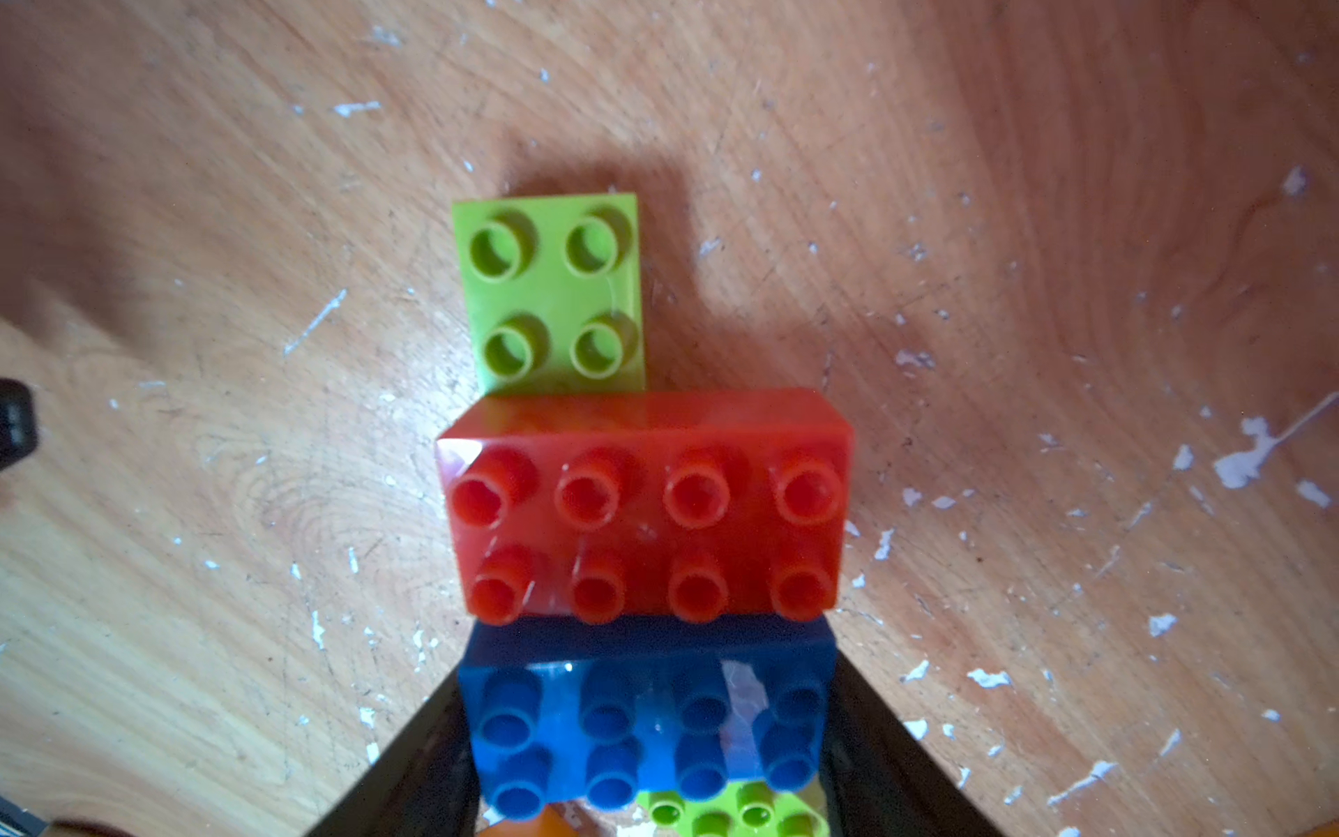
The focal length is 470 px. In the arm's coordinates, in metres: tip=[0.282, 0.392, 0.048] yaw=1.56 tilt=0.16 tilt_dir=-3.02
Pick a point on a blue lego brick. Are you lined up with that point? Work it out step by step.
Blue lego brick: pixel (583, 739)
Where the gripper would land: (659, 676)
Offset right in the image ≈ -0.012 m
Offset up in the image ≈ 0.004 m
Image right, in the arm's axes = (cos(yaw), sin(yaw)) = (cos(1.56), sin(1.56)) = (0.011, 1.000)
Image up, in the arm's axes = (-sin(yaw), cos(yaw)) = (-1.000, 0.011)
Move = offset right × image right + offset up × image up = -0.012 × (0.011, 1.000) + 0.004 × (-1.000, 0.011) = (-0.004, -0.012) m
New position = tip + move = (0.282, 0.392) + (-0.004, -0.012) = (0.278, 0.380) m
Distance to move = √((-0.004)² + (-0.012)²) = 0.013 m
Lined up (within 0.02 m)? 0.013 < 0.02, so yes
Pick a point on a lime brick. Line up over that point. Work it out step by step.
Lime brick: pixel (551, 254)
Where the gripper would land: (659, 676)
Offset right in the image ≈ -0.019 m
Offset up in the image ≈ 0.076 m
Image right, in the arm's axes = (cos(yaw), sin(yaw)) = (cos(1.56), sin(1.56)) = (0.011, 1.000)
Image up, in the arm's axes = (-sin(yaw), cos(yaw)) = (-1.000, 0.011)
Move = offset right × image right + offset up × image up = -0.019 × (0.011, 1.000) + 0.076 × (-1.000, 0.011) = (-0.076, -0.018) m
New position = tip + move = (0.282, 0.392) + (-0.076, -0.018) = (0.206, 0.374) m
Distance to move = √((-0.076)² + (-0.018)²) = 0.078 m
Already lined up (within 0.02 m)? 0.078 ≥ 0.02, so no
